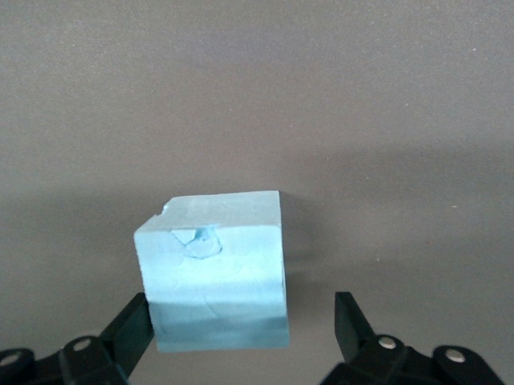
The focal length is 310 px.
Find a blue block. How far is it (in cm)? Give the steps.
Location: (210, 253)
Edges: (142, 277), (283, 268)
Span in the image = √((283 − 142)² + (277 − 268)²) = 141 px
True span ≈ 6.1 cm
Depth = focal length × true span ÷ span in the image = 310 × 6.1 ÷ 141 = 13.4 cm
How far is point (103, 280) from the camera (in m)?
0.19
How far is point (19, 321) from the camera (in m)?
0.20
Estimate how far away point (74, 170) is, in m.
0.18
